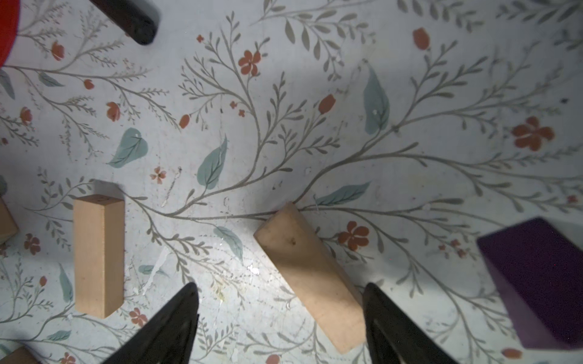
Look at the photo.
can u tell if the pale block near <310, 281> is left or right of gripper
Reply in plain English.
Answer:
The side of the gripper that the pale block near <310, 281> is on is the right.
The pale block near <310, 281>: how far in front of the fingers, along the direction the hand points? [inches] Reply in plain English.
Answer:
The pale block near <310, 281> lies ahead of the gripper tips, along the gripper axis, by 0.4in.
